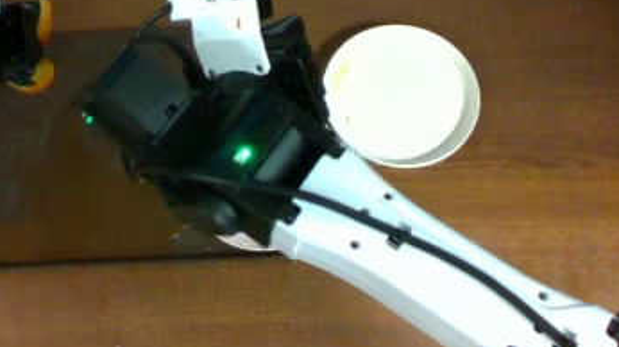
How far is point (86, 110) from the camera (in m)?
0.52
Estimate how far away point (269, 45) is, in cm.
59.4
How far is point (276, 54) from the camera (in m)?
0.58
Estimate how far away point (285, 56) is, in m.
0.58
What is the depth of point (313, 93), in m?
0.58
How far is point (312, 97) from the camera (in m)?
0.59
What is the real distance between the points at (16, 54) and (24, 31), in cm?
2.2
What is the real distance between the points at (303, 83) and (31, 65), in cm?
27.1
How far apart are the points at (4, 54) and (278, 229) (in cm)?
37.5
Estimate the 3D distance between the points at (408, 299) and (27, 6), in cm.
44.8
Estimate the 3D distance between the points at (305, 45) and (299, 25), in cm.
8.6
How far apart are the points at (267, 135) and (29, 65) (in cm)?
33.2
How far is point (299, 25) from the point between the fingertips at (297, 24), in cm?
1.1
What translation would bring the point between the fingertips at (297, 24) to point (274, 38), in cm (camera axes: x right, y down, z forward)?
-2.5, 2.1, -7.4
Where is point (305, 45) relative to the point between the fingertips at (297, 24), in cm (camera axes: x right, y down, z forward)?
-0.5, 2.8, -9.3
